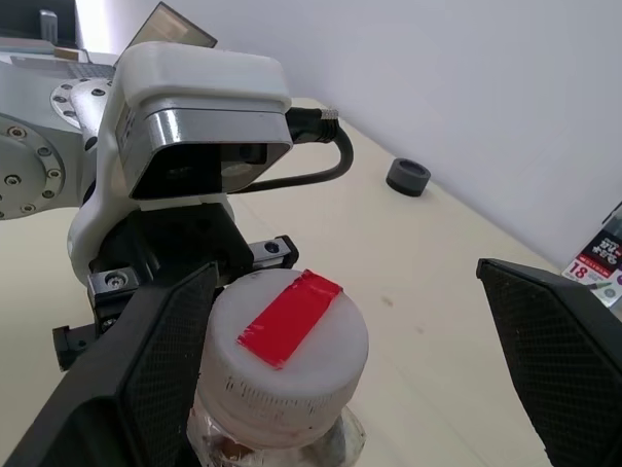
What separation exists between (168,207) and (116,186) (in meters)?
0.021

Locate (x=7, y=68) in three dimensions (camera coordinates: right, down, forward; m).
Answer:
(-0.141, -0.077, 0.186)

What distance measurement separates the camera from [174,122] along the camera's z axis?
0.333 feet

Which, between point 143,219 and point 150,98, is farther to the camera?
point 143,219

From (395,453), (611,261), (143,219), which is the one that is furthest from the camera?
(611,261)

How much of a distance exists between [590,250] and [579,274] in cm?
3.3

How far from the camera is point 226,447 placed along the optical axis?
105 mm

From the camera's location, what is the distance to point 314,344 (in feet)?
0.333

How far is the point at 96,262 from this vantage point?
15.9cm

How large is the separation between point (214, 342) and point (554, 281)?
0.245 ft

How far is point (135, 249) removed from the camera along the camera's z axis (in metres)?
0.139

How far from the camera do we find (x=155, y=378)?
0.064m

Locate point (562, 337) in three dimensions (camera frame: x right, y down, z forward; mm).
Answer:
(44, 18, 71)

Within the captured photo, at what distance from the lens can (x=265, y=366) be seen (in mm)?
94

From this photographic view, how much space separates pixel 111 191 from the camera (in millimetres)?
137

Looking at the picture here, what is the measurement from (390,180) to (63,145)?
20.73 inches

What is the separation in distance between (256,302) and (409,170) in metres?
0.588

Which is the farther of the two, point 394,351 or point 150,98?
point 394,351

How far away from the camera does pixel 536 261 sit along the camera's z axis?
590 millimetres

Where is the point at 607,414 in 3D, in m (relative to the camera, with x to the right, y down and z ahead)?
(0.045, 0.027, 0.060)

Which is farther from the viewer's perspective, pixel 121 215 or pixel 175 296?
pixel 121 215

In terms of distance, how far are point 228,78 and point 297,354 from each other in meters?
0.075

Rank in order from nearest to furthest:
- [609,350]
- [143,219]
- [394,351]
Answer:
1. [609,350]
2. [143,219]
3. [394,351]
